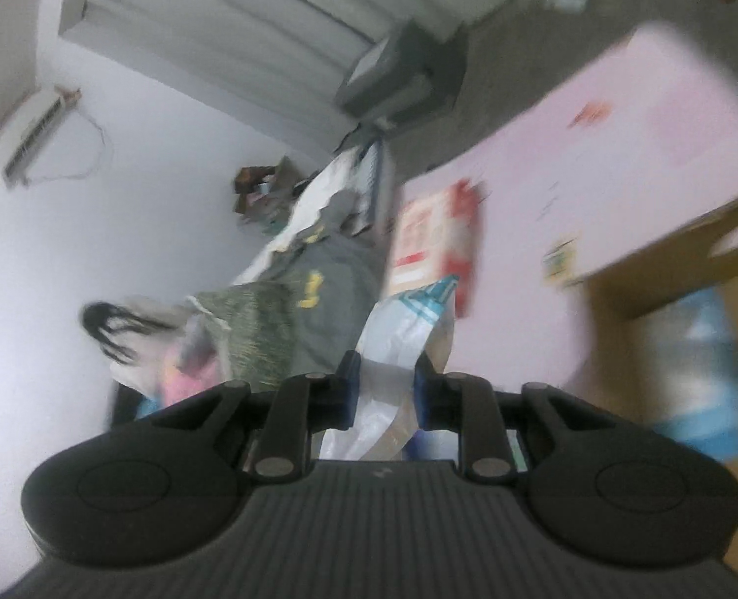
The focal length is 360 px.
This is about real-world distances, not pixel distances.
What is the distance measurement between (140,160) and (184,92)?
66.7 centimetres

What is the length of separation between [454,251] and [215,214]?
2778mm

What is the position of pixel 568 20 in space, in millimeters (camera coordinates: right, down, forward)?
(812, -1129, 1027)

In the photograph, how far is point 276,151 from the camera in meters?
2.655

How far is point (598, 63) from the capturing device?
0.350 metres

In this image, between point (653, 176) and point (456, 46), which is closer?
point (653, 176)

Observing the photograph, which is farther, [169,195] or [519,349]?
[169,195]

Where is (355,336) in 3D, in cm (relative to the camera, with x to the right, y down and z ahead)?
(-1.9, 5.2, 51.4)

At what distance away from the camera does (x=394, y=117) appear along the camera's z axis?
176.0cm

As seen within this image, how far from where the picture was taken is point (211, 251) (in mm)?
2719

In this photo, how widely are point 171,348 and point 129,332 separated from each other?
281 mm

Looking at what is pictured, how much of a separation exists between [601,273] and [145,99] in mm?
3086

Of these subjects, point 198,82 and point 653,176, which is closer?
point 653,176

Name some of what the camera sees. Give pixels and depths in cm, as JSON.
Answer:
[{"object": "brown cardboard box", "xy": [674, 288], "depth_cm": 20.1}]

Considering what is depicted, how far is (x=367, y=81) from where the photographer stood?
1541 millimetres

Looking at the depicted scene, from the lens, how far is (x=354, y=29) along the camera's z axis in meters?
1.825

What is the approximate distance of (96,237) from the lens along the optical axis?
2100 mm

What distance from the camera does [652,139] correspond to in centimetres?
27.4
